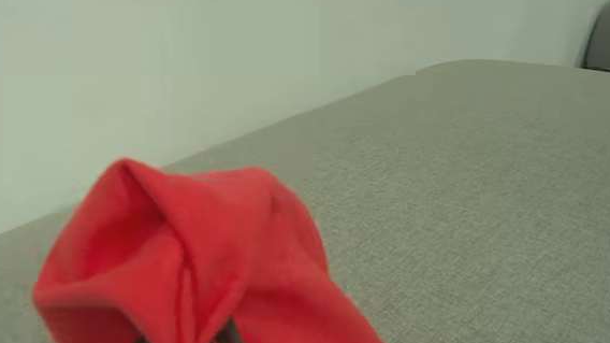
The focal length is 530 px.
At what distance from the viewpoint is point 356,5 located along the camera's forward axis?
0.615 m

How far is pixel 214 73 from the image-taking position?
509 mm

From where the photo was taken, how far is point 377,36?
0.653 metres

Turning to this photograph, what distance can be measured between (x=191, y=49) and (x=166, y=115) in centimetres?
5.9

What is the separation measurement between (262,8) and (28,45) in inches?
8.82

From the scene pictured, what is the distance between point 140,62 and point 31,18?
9.5 centimetres

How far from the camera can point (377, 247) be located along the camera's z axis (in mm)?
285

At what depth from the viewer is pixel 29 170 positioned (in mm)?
402

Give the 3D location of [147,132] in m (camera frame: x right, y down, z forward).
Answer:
(-0.139, -0.036, 0.474)

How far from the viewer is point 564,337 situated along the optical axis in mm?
224

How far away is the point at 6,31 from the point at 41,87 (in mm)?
44

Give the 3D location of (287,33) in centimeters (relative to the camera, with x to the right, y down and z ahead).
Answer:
(-2.0, -13.0, 56.0)

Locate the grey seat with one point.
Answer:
(596, 224)

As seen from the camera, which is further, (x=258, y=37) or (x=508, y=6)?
(x=508, y=6)

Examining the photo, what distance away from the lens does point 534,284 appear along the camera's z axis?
25.7 cm

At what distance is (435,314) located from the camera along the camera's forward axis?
233mm
